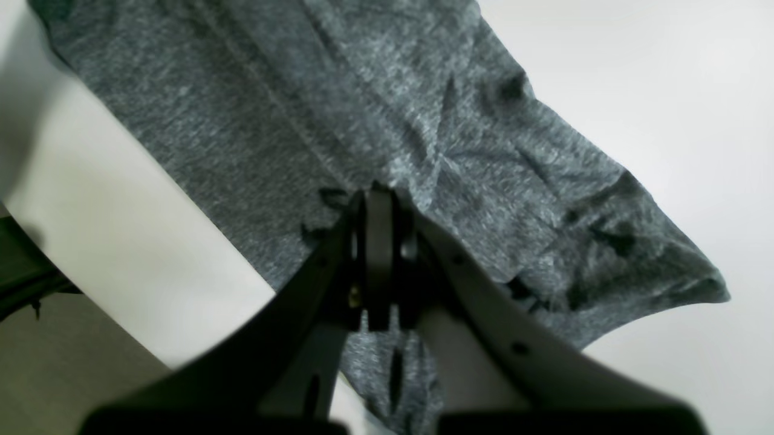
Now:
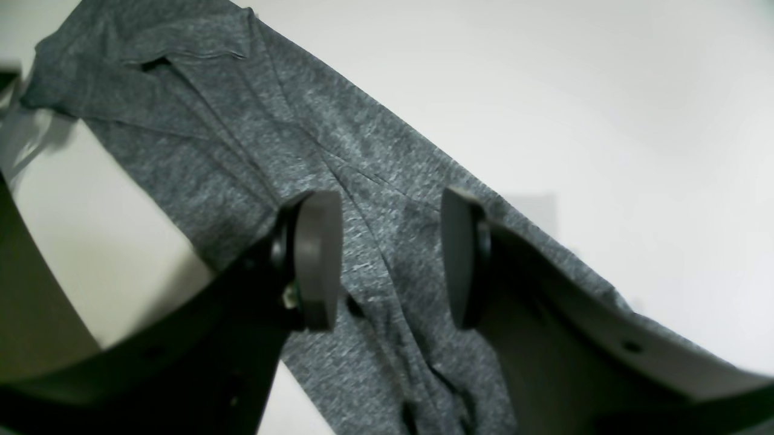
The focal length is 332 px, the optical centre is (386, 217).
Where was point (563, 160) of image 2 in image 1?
out of view
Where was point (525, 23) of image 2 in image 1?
out of view
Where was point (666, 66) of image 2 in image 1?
out of view
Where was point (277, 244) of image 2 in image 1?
on the gripper
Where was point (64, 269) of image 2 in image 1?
out of view
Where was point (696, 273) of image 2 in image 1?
[632, 78]
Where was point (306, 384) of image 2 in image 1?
[169, 167]
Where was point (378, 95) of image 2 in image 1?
out of view
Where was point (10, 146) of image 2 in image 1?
out of view
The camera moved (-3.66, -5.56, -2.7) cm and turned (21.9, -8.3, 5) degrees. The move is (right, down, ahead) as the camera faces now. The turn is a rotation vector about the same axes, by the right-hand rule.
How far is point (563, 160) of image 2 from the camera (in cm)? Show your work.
Match in image 1: out of view, so can't triangulate
Depth by eye ~ 23.3 cm
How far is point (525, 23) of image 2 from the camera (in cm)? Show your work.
Match in image 1: out of view, so can't triangulate
Depth by eye ~ 25.8 cm
